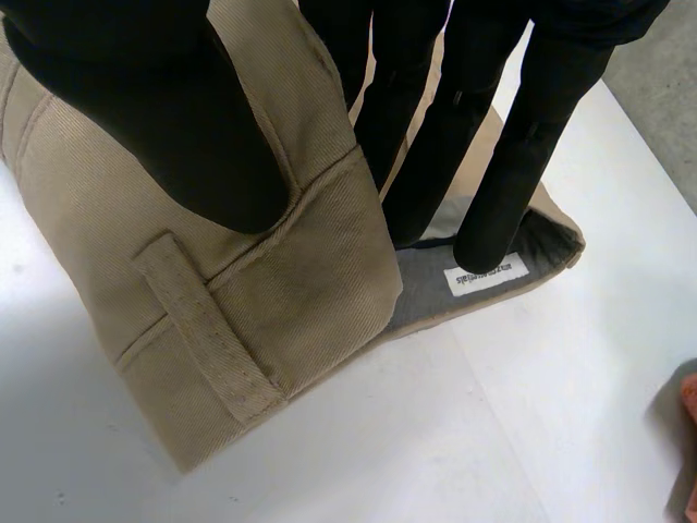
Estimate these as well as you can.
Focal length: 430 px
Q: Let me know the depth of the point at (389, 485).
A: The distance between the lens and the point at (389, 485) is 21.3 cm.
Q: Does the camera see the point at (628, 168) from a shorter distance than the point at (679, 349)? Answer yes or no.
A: No
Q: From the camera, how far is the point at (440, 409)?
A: The camera sees the point at (440, 409) at a depth of 23.8 cm.
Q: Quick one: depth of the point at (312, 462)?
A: The depth at the point at (312, 462) is 20.3 cm.
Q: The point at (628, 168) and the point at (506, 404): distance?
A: Going straight from the point at (628, 168) to the point at (506, 404) covers 43.6 cm.
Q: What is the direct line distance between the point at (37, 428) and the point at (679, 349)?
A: The distance from the point at (37, 428) to the point at (679, 349) is 45.8 cm.
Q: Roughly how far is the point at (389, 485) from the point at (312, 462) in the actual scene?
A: The point at (389, 485) and the point at (312, 462) sit about 4.2 cm from each other.
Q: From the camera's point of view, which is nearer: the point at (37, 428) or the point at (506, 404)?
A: From the camera's viewpoint, the closer of the point at (37, 428) and the point at (506, 404) is the point at (37, 428).
